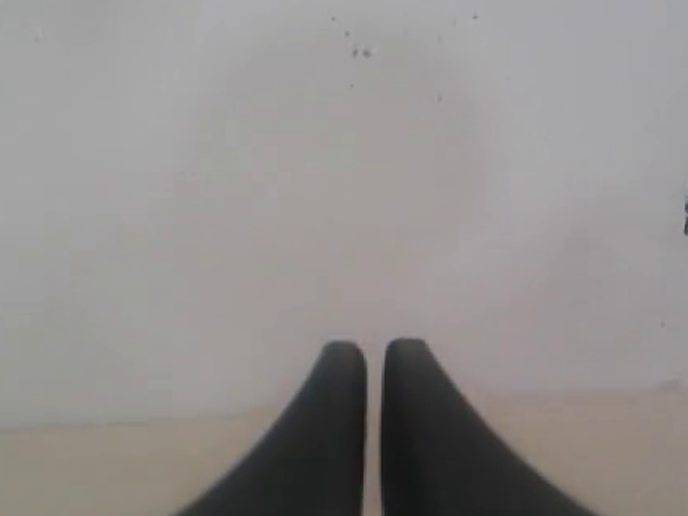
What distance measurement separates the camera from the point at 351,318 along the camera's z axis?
703mm

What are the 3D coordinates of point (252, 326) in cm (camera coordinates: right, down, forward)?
(-7.8, 5.8, 69.0)

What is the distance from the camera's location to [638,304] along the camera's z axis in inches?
29.24

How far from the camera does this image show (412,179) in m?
0.67

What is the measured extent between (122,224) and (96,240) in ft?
0.08

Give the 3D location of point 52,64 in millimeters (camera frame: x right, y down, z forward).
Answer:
(-216, -144, 600)

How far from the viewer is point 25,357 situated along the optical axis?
2.193 ft

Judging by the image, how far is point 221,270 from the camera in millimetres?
669

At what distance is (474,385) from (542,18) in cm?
33.4

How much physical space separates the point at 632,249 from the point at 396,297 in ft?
0.73

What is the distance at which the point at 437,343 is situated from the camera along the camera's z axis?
0.72 m

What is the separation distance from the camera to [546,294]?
0.73 metres

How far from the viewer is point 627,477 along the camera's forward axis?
2.052 ft

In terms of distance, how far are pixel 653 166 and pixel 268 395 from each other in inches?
15.56

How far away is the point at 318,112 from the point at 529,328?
0.922 feet

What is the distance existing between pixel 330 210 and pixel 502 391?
24.5cm

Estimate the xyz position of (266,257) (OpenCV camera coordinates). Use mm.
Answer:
(-64, -1, 672)

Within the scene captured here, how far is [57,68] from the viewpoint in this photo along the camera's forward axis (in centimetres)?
60.2
